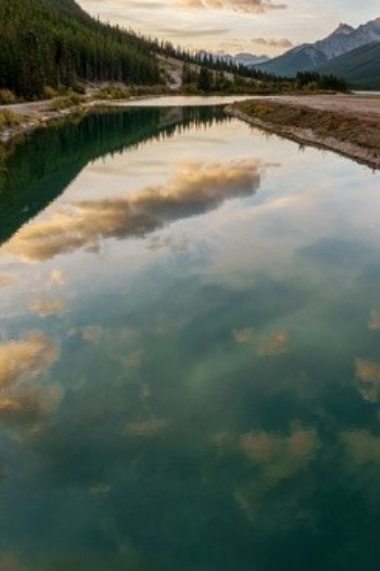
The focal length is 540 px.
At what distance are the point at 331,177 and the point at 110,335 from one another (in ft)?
98.7

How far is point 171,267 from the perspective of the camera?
22530 millimetres

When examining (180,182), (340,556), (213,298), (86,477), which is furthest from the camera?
(180,182)

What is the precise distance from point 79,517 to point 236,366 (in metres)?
6.15

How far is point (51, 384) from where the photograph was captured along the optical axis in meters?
14.5

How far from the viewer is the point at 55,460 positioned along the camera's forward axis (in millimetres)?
11818

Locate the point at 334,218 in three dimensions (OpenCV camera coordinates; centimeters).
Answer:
(813, -388, 2957)

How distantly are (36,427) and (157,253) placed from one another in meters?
12.4

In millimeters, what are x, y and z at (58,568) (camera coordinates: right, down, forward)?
(-2047, 4348, 9337)

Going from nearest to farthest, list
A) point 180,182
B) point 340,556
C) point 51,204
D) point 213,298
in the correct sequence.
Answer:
point 340,556 → point 213,298 → point 51,204 → point 180,182

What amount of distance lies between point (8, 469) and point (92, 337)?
570 centimetres

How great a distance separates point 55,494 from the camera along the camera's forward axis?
1093 cm

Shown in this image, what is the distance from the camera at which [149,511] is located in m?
10.4

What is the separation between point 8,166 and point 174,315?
3358cm

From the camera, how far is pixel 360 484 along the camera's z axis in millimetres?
10771

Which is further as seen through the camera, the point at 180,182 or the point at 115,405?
the point at 180,182

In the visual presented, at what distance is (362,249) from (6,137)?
5046cm

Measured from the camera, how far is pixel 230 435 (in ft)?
40.8

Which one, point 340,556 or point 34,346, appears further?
point 34,346

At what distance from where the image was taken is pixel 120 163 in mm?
50287

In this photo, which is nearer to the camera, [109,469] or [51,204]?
[109,469]

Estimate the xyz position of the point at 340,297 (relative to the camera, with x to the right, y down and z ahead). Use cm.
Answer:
(544, 33, 1936)

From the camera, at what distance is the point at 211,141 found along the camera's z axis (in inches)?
2603
